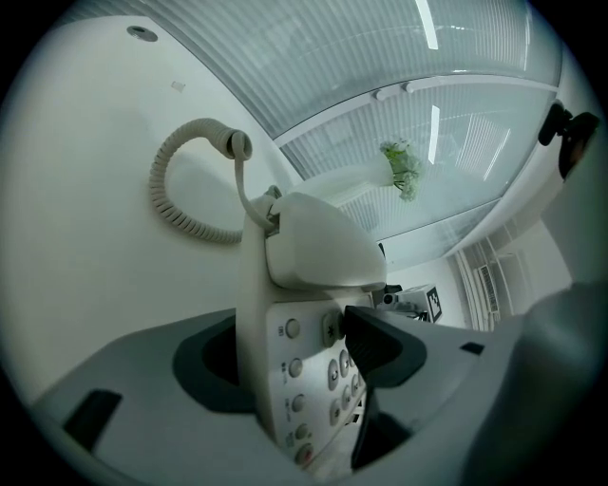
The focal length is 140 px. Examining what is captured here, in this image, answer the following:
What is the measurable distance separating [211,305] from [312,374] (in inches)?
4.16

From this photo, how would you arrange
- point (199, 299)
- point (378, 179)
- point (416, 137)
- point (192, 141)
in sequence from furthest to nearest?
point (416, 137)
point (378, 179)
point (192, 141)
point (199, 299)

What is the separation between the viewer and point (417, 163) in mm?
195

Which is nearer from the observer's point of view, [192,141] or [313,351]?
[313,351]

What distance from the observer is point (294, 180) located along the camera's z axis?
396 mm

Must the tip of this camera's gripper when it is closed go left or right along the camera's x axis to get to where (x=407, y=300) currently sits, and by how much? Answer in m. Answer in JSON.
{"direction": "right", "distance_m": 0.162}

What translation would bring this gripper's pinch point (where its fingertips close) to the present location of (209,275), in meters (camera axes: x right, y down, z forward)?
(-0.100, -0.020, 0.011)

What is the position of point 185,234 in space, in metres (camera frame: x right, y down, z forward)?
(-0.109, -0.006, 0.108)

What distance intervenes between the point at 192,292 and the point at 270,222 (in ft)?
0.345

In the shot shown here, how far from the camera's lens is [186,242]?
108 millimetres

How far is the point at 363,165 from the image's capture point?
26.0 cm

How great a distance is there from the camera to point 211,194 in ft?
0.471

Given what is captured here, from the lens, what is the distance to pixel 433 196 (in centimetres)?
66.7

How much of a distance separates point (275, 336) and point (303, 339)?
0.018 m

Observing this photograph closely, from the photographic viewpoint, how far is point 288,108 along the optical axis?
305mm

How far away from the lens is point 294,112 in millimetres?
317

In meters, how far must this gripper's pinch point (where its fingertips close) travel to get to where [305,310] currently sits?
0.047

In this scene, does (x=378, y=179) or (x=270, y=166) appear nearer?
(x=378, y=179)

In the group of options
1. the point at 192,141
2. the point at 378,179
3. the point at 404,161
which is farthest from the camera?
the point at 378,179

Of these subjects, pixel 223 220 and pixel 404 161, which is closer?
pixel 223 220

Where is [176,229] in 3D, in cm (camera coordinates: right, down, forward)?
(-11.3, -1.1, 10.1)

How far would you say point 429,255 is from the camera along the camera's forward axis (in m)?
1.963

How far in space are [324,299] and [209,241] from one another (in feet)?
0.407

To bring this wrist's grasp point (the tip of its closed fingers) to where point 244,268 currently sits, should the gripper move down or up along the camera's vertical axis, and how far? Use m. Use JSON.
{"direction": "up", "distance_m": 0.042}

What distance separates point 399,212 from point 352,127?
2.104 feet

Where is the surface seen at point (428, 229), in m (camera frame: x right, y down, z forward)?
(1.103, -0.110, 1.040)

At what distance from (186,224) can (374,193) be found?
73.0cm
